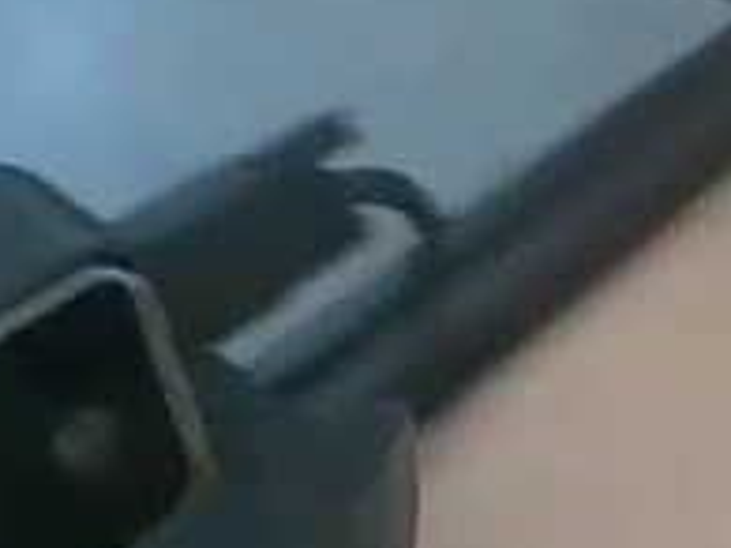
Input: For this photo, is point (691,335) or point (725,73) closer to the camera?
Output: Looks like point (691,335).
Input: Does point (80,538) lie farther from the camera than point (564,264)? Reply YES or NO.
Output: NO
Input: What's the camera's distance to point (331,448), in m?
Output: The depth is 0.095 m.
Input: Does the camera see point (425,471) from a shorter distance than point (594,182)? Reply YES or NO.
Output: YES
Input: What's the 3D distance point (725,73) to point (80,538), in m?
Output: Somewhere around 0.160 m.
